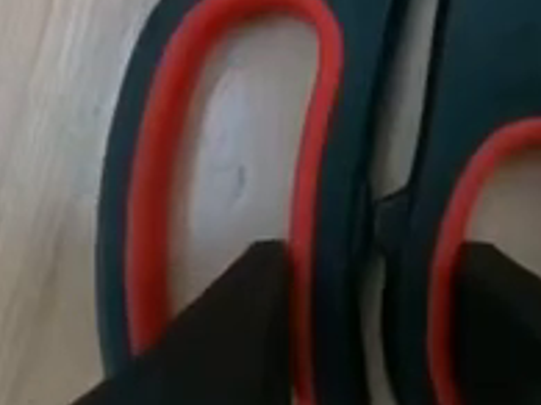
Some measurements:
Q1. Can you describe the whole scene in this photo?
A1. This is a blurry close-up of the looped handles of a pair of scissors on a pale, wood-like surface. Two black gripper fingers reach in from the bottom of the view, one near each handle loop.

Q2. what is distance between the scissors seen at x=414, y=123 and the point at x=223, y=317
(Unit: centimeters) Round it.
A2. 3

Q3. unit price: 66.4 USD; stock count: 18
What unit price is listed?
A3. The listed unit price is 66.4 USD.

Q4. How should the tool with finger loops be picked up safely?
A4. By the handles, keeping the blades closed.

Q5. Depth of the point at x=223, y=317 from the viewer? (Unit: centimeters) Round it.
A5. 9

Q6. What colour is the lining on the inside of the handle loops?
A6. The lining is red.

